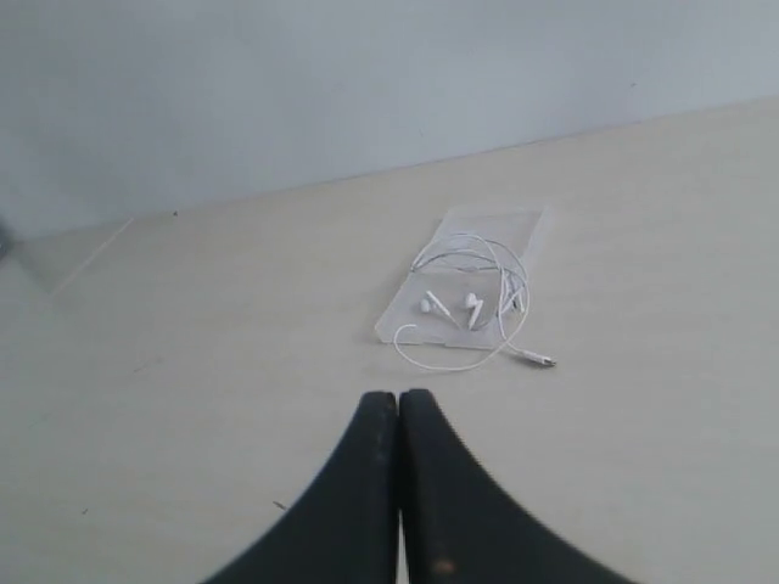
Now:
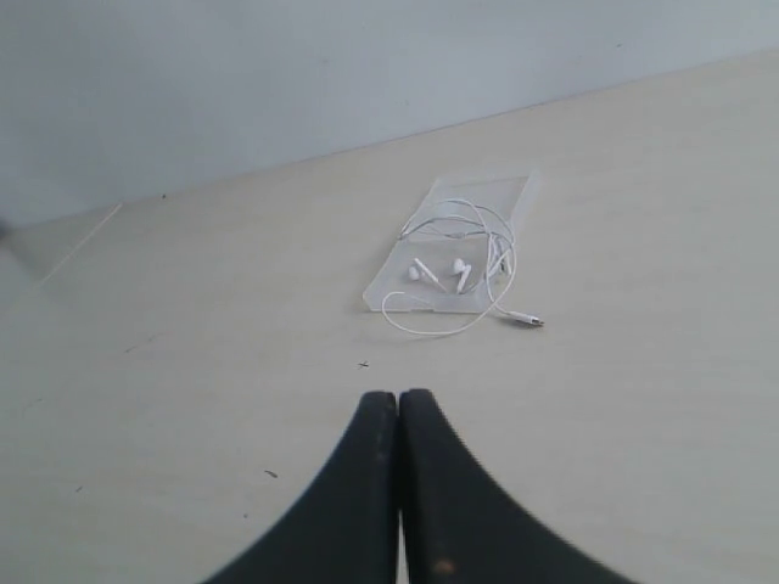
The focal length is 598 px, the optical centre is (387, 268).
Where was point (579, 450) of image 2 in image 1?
[593, 496]
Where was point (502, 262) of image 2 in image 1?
[514, 299]
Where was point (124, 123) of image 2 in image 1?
[138, 141]
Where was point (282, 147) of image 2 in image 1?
[294, 171]
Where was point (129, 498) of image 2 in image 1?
[134, 524]
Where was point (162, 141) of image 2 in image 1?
[174, 161]
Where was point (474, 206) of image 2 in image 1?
[486, 240]
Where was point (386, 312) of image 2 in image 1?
[398, 344]
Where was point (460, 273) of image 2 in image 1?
[473, 307]
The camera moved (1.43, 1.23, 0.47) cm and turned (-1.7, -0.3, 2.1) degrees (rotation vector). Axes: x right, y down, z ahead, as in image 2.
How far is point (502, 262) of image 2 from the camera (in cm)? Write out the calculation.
Match in image 1: (514, 299)
Lens distortion: small
Without the rotation = (514, 299) rotated by (1.7, 0.3, -2.1) degrees = (518, 277)
Shift in x = 518 - 502 = 16 px
Pixels from centre = 518 - 387 = 131 px
Depth = (focal length * move right - pixels from centre * move ahead) / shift = (598 * 1.43 - 131 * 0.47) / 16 = (855.14 - 61.57) / 16 = 793.57 / 16 = 49.6 cm
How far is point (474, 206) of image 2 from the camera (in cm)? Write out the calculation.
Match in image 1: (486, 240)
Lens distortion: small
Without the rotation = (486, 240) rotated by (1.7, 0.3, -2.1) degrees = (488, 218)
Shift in x = 488 - 474 = 14 px
Pixels from centre = 488 - 387 = 101 px
Depth = (focal length * move right - pixels from centre * move ahead) / shift = (598 * 1.43 - 101 * 0.47) / 14 = (855.14 - 47.47) / 14 = 807.67 / 14 = 57.7 cm
